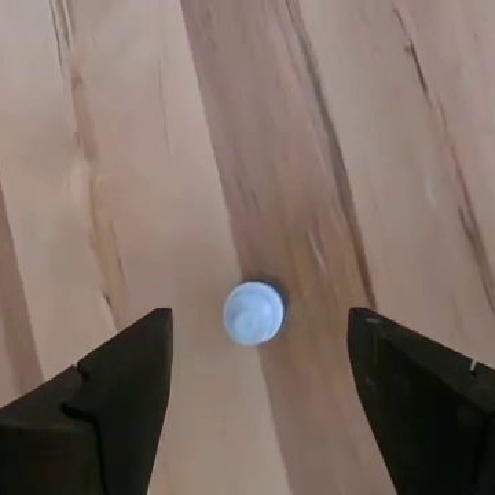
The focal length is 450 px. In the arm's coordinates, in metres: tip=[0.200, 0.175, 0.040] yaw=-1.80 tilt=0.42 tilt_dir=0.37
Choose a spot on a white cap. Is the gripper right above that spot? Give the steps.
White cap: at (253, 311)
Where the gripper would land: (274, 313)
Gap right in the picture ≈ -0.005 m
Gap up in the picture ≈ 0.001 m
Picture right, in the arm's axes = (cos(yaw), sin(yaw)) = (cos(-1.80), sin(-1.80)) = (-0.227, -0.974)
Picture up, in the arm's axes = (-sin(yaw), cos(yaw)) = (0.974, -0.227)
Move = gap right · picture right + gap up · picture up = -0.005 · (-0.227, -0.974) + 0.001 · (0.974, -0.227) = (0.002, 0.005) m
Goal = tip + move = (0.200, 0.175) + (0.002, 0.005) = (0.202, 0.180) m
Length of the move = √(0.002² + 0.005²) = 0.005 m
Lined up (within 0.02 m)? 0.005 < 0.02, so yes
